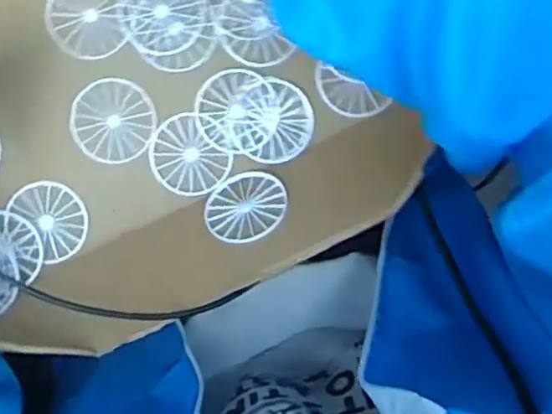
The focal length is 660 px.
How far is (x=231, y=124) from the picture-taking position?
1.317 ft

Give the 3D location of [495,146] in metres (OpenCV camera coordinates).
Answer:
(0.092, -0.026, 0.280)

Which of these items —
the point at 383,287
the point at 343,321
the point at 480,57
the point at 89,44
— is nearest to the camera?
the point at 480,57

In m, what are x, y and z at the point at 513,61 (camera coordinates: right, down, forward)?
(0.096, -0.059, 0.270)

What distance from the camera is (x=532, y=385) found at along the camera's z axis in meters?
0.287

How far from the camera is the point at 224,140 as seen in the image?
1.326 feet

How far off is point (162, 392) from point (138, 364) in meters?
0.029

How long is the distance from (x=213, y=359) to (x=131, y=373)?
0.065 m

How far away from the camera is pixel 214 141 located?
1.325 ft

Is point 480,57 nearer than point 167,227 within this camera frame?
Yes

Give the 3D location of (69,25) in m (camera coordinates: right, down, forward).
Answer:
(-0.125, -0.110, 0.392)

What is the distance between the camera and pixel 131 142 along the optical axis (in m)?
0.402

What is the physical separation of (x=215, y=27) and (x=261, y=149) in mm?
79

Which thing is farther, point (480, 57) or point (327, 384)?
point (327, 384)

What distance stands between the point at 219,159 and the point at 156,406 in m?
0.160

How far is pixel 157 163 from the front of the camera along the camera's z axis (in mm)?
404

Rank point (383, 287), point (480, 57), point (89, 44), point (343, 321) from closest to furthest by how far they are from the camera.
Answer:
point (480, 57)
point (89, 44)
point (383, 287)
point (343, 321)

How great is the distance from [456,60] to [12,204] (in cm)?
27.5

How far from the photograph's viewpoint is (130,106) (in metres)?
0.399

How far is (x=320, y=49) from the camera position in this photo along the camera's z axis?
1.002ft

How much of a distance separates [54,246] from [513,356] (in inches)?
10.67

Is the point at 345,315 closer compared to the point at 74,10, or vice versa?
the point at 74,10

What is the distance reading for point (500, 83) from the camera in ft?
0.895
